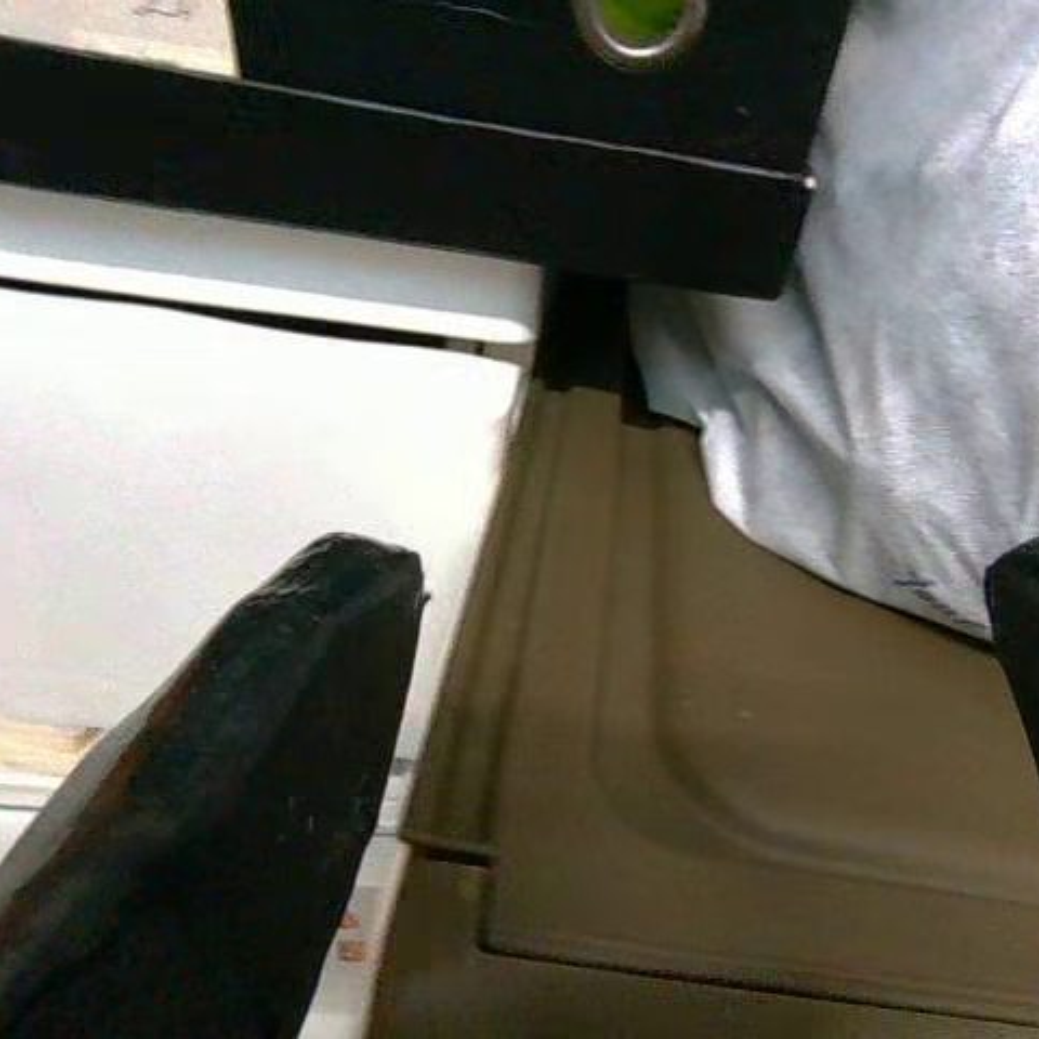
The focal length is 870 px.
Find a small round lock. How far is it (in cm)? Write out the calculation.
Position in the image: (635, 33)
Opposite edges: (583, 35), (698, 35)
Size in pixels = 698 − 583 = 115 px
Physical size ≈ 2.4 cm
Depth = focal length × physical size / size in pixels = 870 × 2.4 / 115 = 18.2 cm
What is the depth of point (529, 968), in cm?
14.4
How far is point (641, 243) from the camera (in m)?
0.21
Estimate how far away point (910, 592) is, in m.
0.24
